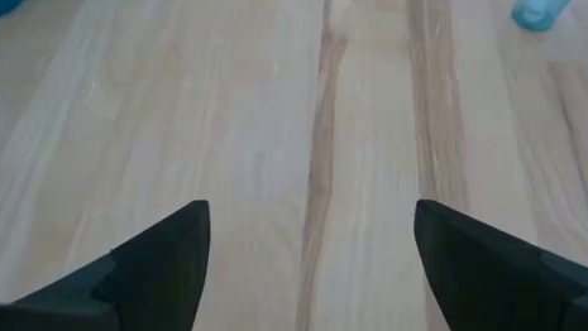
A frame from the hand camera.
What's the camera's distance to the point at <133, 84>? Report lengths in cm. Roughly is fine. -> The point at <133, 84> sits about 20 cm away.
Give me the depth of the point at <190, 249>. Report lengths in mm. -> That's 89 mm.
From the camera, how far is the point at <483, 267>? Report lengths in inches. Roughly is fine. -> It's 3 in away.
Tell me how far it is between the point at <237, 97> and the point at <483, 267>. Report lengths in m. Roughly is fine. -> It comes to 0.14 m.
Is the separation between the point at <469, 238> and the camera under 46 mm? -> no
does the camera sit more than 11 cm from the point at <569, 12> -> yes
